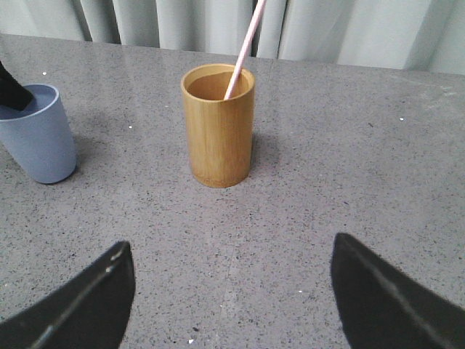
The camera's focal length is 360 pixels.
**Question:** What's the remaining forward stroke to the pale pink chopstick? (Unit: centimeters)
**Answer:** 31.9 cm

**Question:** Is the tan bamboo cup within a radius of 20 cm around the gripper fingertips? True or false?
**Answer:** False

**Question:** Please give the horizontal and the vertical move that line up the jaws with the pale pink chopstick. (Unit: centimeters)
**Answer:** Left 0.4 cm, up 1.7 cm

